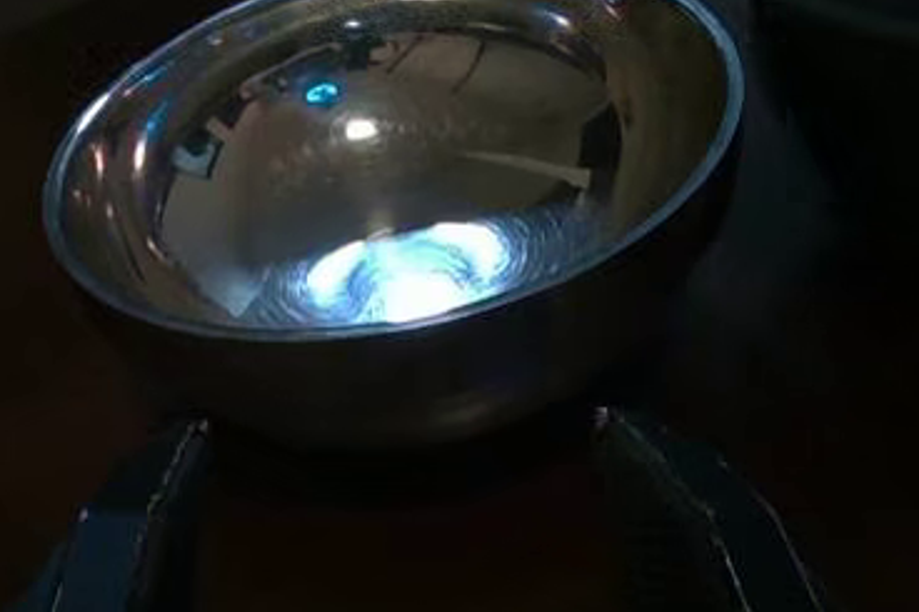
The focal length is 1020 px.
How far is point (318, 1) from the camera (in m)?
0.296
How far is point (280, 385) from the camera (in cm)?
19.8
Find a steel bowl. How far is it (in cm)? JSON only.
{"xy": [393, 198], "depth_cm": 29.0}
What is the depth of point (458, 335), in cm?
18.5
